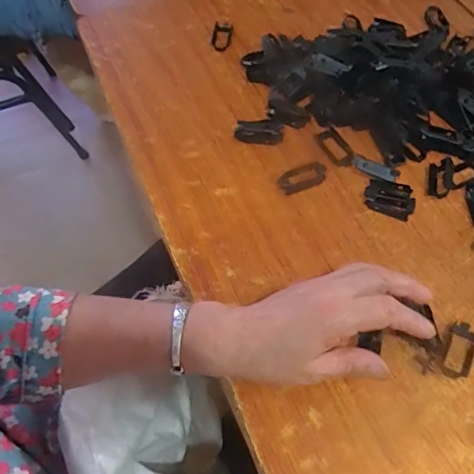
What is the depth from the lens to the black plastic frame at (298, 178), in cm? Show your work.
Edges: (278, 186), (325, 169)
True size parallel to the image plane ≈ 5.1 cm
Apparent size = sqrt((325 - 278)^2 + (186 - 169)^2) = 50 px
Focal length ≈ 460 px
Depth = focal length * true size / apparent size = 460 * 5.1 / 50 = 46.9 cm
